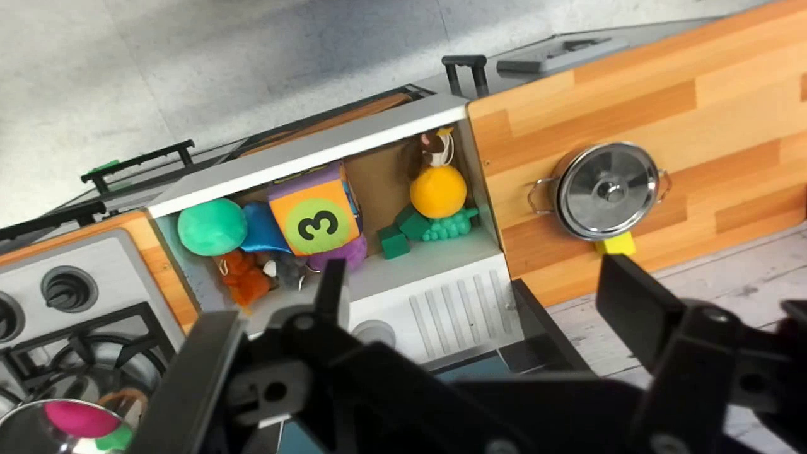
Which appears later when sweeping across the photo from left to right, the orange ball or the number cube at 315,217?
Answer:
The orange ball.
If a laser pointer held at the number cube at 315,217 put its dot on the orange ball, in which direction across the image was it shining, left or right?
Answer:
Right.
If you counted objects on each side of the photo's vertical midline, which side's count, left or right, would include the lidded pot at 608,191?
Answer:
Right.
